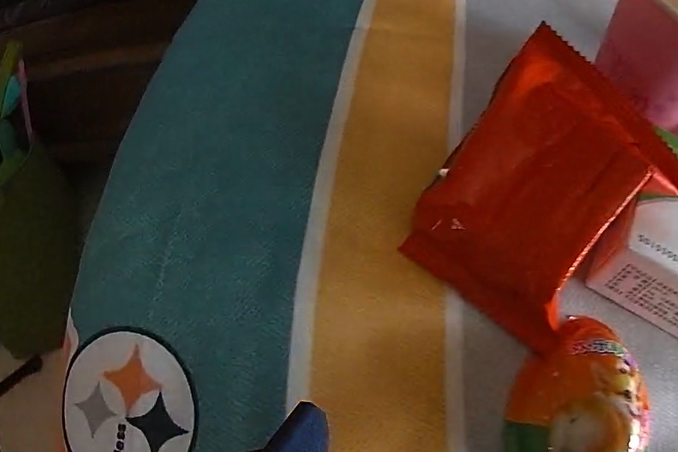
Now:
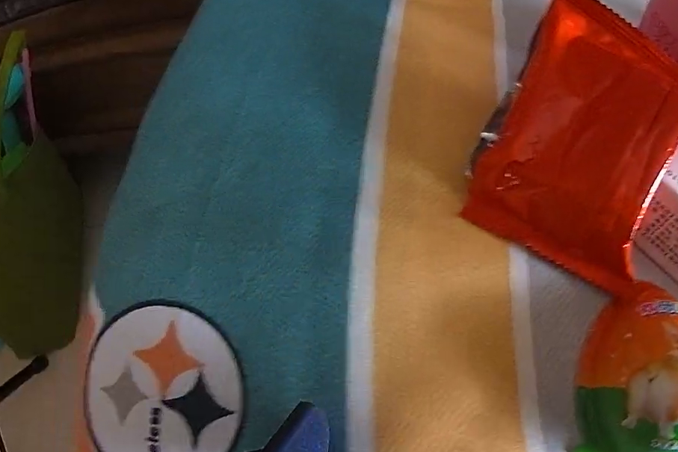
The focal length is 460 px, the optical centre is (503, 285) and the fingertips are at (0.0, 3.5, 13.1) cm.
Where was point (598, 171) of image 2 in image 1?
[532, 228]
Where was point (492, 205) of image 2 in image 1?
[433, 246]
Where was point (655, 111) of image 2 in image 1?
[600, 172]
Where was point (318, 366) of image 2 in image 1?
[262, 393]
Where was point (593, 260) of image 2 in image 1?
[520, 310]
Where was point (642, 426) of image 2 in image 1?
out of view
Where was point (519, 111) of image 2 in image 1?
[470, 154]
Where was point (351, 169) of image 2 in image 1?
[301, 206]
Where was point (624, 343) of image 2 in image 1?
[552, 381]
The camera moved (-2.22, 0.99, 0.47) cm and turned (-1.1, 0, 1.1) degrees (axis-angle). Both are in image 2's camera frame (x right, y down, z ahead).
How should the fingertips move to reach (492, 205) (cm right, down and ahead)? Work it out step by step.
Same point in image 1: (433, 246)
Lens distortion: small
Corrected for the turn = (433, 246) rotated by (1.1, 0, -1.1) degrees = (432, 238)
Parallax in x = 432 − 492 = -60 px
Pixels from centre = 432 − 503 = -71 px
Depth = (focal length × move right − pixels from centre × move ahead) ÷ parallax = (460 × (-2.22) − (-71) × 0.47) ÷ (-60) = (-1021.2 − (-33.37)) ÷ (-60) = -987.83 ÷ (-60) = 16.5 cm
Right of the camera = (x − centre x) × depth ÷ focal length = (492 − 503) × 16.5 ÷ 460 = -0.4 cm
Down from the camera = (y − centre y) × depth ÷ focal length = (205 − 285) × 16.5 ÷ 460 = -2.9 cm
Offset = (right, down, depth) − fingertips = (-0.4, -2.9, 16.5) − (0.0, 3.5, 13.1) = (-0.4, -6.4, 3.4) cm
Between the fingers? no
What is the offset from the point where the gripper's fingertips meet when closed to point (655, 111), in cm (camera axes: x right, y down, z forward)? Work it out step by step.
Same point in image 1: (600, 172)
Lens distortion: too large to triangulate
Depth ≈ 14.0 cm
Right of the camera ≈ 5.1 cm
Down from the camera ≈ -5.8 cm
Offset = (right, down, depth) − fingertips = (5.1, -5.8, 14.0) − (0.0, 3.5, 13.1) = (5.1, -9.3, 0.9) cm
Between the fingers? no
